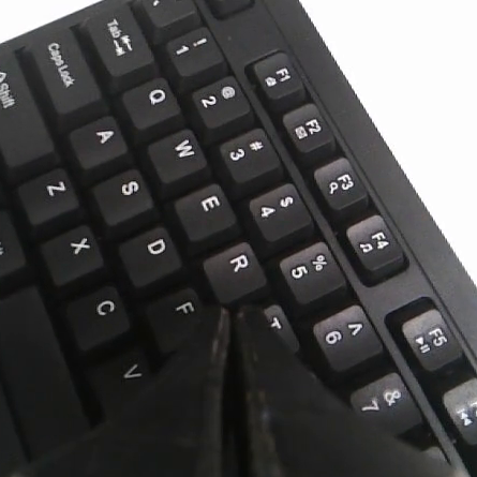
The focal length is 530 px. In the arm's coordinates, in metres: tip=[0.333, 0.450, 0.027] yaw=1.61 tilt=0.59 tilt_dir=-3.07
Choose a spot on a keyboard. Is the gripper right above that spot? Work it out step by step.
Keyboard: at (144, 161)
Going straight down, the gripper lands at: (229, 370)
Offset right in the picture ≈ -0.025 m
Offset up in the picture ≈ 0.059 m
Picture right, in the arm's axes = (cos(yaw), sin(yaw)) = (cos(1.61), sin(1.61)) = (-0.039, 0.999)
Picture up, in the arm's axes = (-sin(yaw), cos(yaw)) = (-0.999, -0.039)
Move = offset right * picture right + offset up * picture up = -0.025 * (-0.039, 0.999) + 0.059 * (-0.999, -0.039) = (-0.058, -0.027) m
New position = tip + move = (0.333, 0.450) + (-0.058, -0.027) = (0.275, 0.423) m
Length of the move = sqrt((-0.058)^2 + (-0.027)^2) = 0.064 m
Lined up (within 0.02 m)? 0.064 >= 0.02, so no
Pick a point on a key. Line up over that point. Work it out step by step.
Key: at (34, 372)
Going straight down, the gripper lands at: (229, 370)
Offset right in the picture ≈ -0.050 m
Offset up in the picture ≈ -0.001 m
Picture right, in the arm's axes = (cos(yaw), sin(yaw)) = (cos(1.61), sin(1.61)) = (-0.039, 0.999)
Picture up, in the arm's axes = (-sin(yaw), cos(yaw)) = (-0.999, -0.039)
Move = offset right * picture right + offset up * picture up = -0.050 * (-0.039, 0.999) + (-0.001) * (-0.999, -0.039) = (0.003, -0.050) m
New position = tip + move = (0.333, 0.450) + (0.003, -0.050) = (0.336, 0.400) m
Length of the move = sqrt(0.003^2 + (-0.050)^2) = 0.050 m
Lined up before the move (within 0.02 m)? 0.050 >= 0.02, so no
